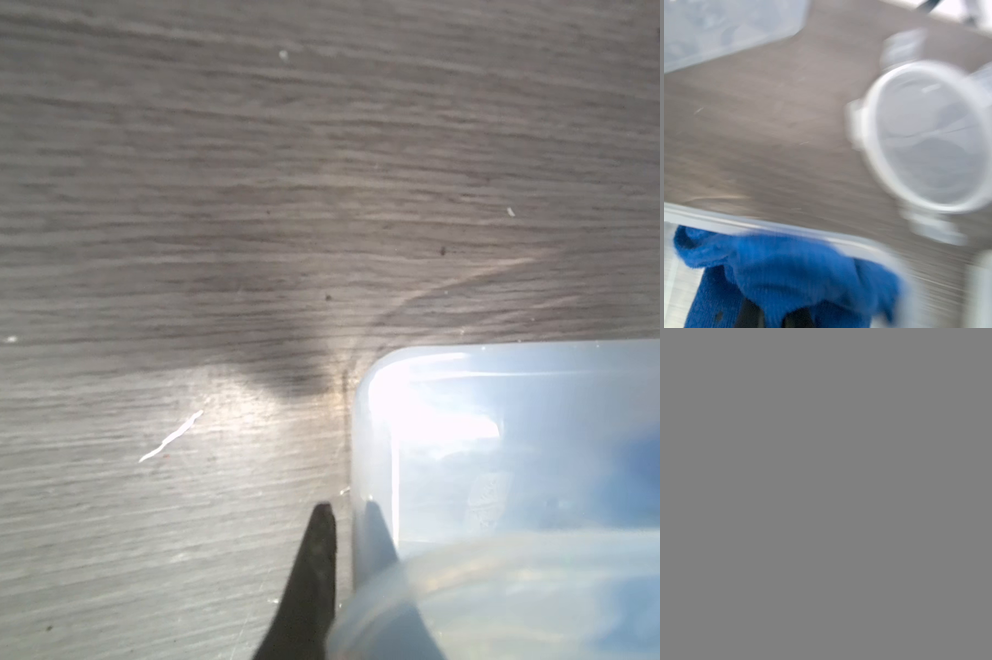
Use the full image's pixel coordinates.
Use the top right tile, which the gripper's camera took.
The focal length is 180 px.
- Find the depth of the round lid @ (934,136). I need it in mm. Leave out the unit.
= 226
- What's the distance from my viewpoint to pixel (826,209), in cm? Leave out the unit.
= 18
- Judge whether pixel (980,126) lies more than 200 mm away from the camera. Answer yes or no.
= yes
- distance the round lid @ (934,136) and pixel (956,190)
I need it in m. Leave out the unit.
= 0.05
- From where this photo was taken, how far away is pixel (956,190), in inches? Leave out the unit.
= 9
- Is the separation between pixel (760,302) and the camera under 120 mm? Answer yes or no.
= yes
